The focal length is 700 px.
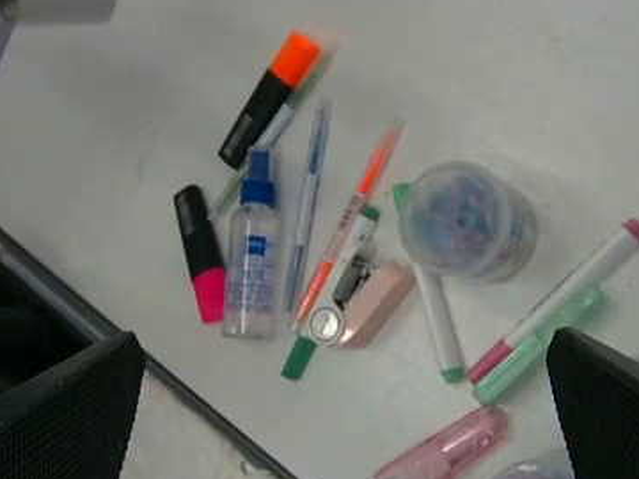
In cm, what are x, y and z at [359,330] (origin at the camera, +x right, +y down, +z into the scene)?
(2.4, 5.3, 40.8)

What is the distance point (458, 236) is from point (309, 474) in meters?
0.183

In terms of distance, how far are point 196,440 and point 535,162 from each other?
0.290 metres

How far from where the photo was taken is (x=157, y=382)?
1.680 feet

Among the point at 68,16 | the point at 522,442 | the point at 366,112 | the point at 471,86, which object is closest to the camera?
the point at 68,16

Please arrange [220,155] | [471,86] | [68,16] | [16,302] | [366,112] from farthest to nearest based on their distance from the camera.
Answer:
[16,302], [220,155], [366,112], [471,86], [68,16]

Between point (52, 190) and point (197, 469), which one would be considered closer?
point (197, 469)

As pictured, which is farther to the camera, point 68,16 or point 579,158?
point 579,158

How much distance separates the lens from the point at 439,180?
0.362 metres

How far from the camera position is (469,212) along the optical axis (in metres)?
0.354

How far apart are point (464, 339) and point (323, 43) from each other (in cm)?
22.6

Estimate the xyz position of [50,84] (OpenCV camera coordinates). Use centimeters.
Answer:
(-24.8, -14.4, 65.6)

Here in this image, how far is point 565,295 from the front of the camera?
357 mm

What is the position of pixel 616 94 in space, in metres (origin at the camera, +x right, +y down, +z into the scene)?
(0.158, -0.077, 0.364)

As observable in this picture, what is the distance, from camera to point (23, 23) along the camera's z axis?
1.076 ft

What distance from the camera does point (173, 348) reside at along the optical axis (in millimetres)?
514

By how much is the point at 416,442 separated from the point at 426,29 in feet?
0.828

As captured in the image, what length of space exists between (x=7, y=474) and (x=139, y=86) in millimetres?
527

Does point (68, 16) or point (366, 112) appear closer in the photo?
point (68, 16)

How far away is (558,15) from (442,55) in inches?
2.83

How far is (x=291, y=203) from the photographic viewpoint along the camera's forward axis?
0.475 m

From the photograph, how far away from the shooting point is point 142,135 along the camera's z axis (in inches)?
22.51

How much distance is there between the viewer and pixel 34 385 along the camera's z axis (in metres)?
0.112
